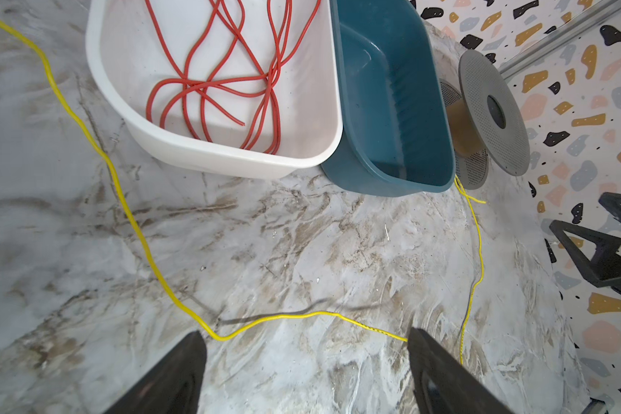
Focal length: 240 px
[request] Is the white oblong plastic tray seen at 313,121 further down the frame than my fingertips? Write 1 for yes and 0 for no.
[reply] 0
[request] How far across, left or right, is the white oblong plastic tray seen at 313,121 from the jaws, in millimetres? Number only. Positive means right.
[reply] +8
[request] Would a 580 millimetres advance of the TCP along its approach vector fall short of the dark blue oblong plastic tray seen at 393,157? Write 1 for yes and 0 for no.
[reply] 0
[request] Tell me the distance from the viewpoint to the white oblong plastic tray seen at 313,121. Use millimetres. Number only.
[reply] 228
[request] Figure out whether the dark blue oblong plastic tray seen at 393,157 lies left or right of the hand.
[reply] right
